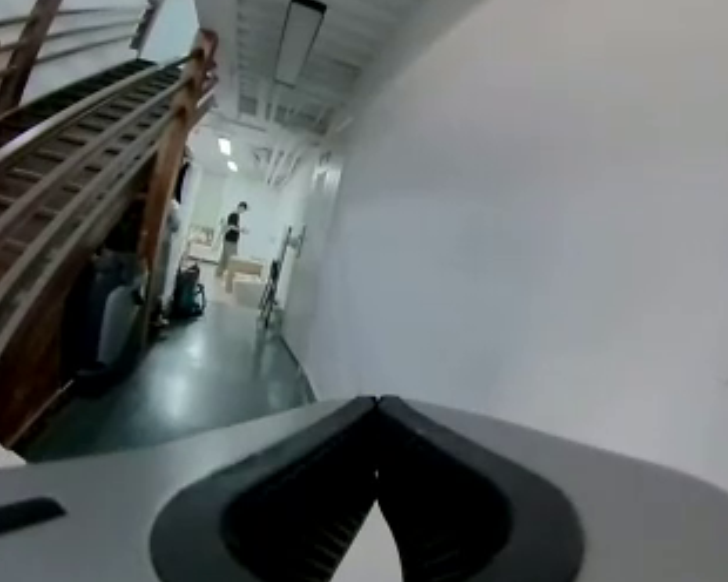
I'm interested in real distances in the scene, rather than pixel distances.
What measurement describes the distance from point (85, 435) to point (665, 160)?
2033mm

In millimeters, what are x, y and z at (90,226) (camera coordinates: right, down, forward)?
(-1264, -255, 1399)

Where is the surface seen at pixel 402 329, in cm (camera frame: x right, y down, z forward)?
(13.6, 13.9, 126.1)

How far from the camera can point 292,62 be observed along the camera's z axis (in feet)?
6.952

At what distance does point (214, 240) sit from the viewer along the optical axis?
13.174 feet

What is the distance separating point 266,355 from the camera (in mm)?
3015

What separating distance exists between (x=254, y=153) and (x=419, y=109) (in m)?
3.029

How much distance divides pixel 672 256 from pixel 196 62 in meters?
2.709

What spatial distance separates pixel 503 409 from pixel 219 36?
2.863 m

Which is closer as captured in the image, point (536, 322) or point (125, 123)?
point (536, 322)

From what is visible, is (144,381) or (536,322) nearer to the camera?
(536,322)

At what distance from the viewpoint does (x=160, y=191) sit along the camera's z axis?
6.898 ft

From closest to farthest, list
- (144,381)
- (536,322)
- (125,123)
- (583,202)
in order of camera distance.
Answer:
(583,202) < (536,322) < (125,123) < (144,381)

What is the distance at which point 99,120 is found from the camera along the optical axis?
6.728ft

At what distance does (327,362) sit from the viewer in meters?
2.071

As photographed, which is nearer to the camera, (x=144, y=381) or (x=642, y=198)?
(x=642, y=198)

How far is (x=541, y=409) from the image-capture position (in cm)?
63.6

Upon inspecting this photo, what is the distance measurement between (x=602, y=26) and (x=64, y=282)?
78.47 inches

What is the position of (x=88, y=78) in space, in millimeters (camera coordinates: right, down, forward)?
(-2755, -1955, 2592)

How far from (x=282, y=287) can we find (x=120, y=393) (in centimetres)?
239.0

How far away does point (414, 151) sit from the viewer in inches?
54.05

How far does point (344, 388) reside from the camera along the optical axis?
68.55 inches

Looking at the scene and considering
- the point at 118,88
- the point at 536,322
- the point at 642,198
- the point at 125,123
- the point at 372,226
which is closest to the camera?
the point at 642,198
